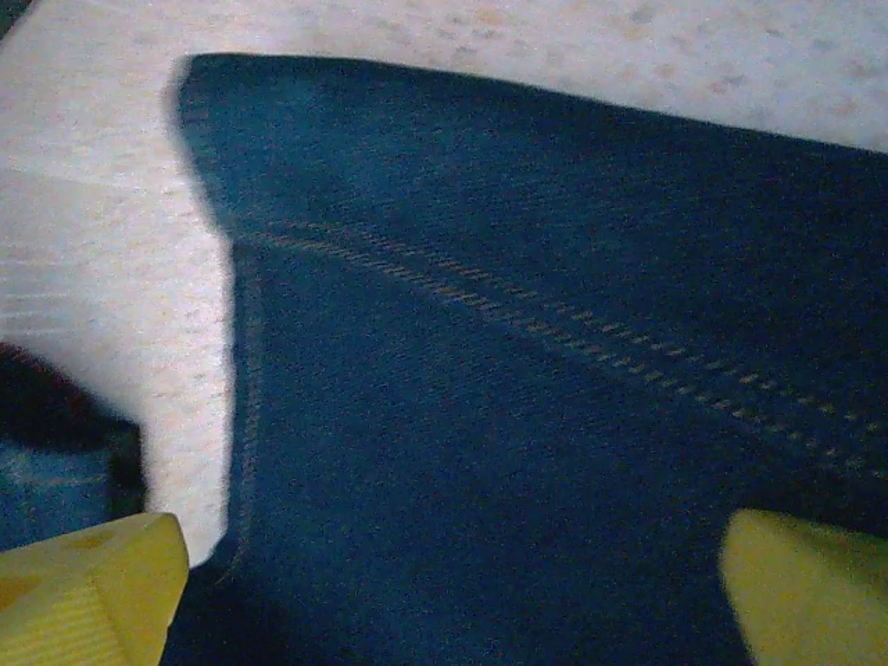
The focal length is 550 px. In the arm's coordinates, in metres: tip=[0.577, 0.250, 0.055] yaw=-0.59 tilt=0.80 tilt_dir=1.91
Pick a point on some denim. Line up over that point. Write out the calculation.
Denim: at (527, 416)
Where the gripper would land: (540, 498)
Offset right in the picture ≈ -0.002 m
Offset up in the picture ≈ 0.018 m
Picture right, in the arm's axes = (cos(yaw), sin(yaw)) = (cos(-0.59), sin(-0.59)) = (0.831, -0.556)
Picture up, in the arm's axes = (-sin(yaw), cos(yaw)) = (0.556, 0.831)
Move = offset right * picture right + offset up * picture up = -0.002 * (0.831, -0.556) + 0.018 * (0.556, 0.831) = (0.008, 0.016) m
Target = tip + move = (0.577, 0.250) + (0.008, 0.016) = (0.585, 0.266) m
Length of the move = sqrt(0.008^2 + 0.016^2) = 0.018 m
Lined up to begin with (within 0.02 m)? 0.018 < 0.02, so yes
